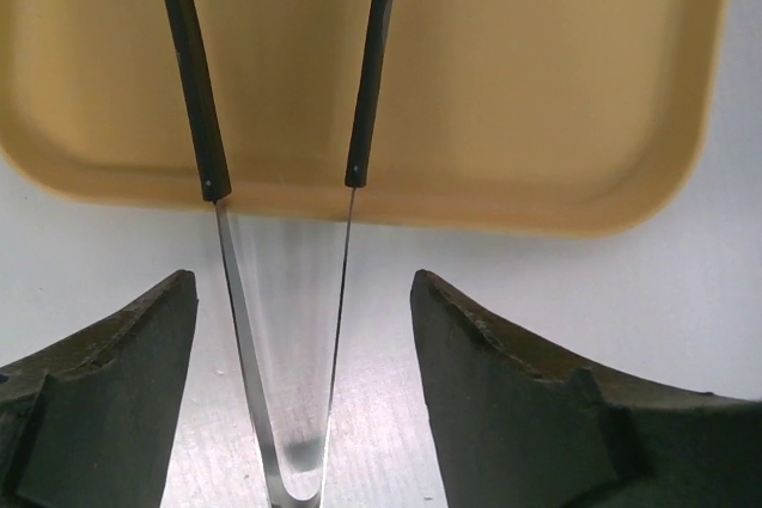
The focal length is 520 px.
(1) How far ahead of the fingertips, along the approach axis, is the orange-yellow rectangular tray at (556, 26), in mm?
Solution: 70 mm
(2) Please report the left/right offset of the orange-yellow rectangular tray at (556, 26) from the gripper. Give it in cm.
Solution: 8.0 cm to the right
